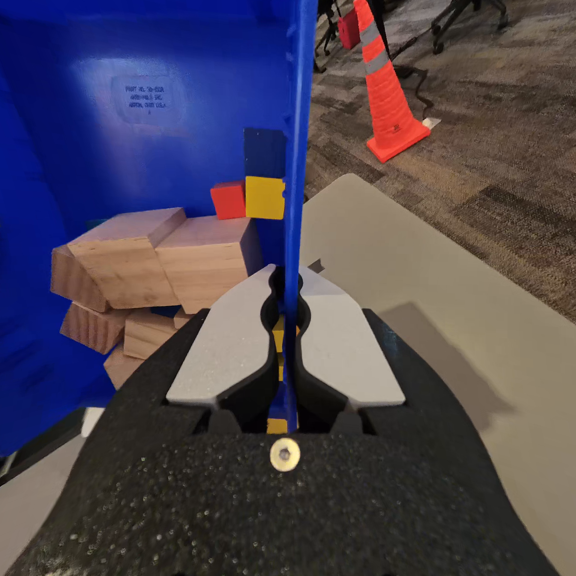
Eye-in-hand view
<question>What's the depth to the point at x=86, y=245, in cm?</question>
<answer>14.1cm</answer>
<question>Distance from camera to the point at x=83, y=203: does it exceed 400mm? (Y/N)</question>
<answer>N</answer>
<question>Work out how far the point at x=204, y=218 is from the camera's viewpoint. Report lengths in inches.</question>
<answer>6.7in</answer>
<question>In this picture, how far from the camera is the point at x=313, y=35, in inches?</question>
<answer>2.8in</answer>
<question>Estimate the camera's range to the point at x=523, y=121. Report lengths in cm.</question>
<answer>112.1cm</answer>
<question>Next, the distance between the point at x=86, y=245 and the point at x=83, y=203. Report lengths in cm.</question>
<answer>6.7cm</answer>
